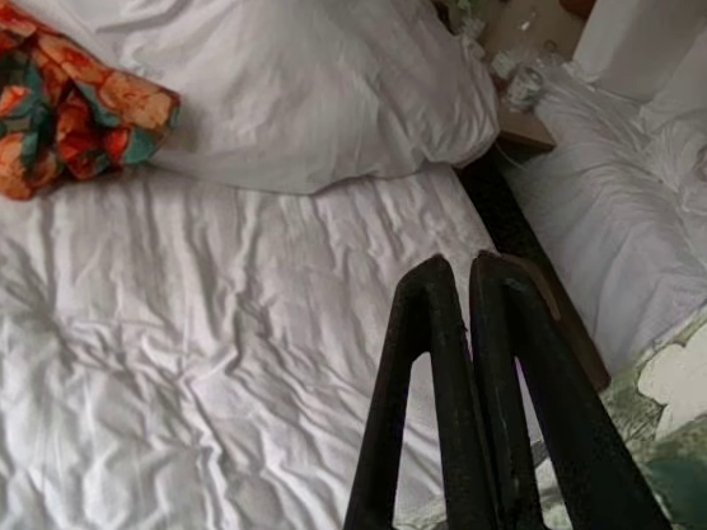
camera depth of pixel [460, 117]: 54.7 in
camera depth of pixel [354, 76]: 46.9 in
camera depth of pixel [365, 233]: 48.3 in
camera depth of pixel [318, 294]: 42.1 in
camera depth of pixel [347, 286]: 43.7 in
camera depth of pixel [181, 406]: 32.8 in
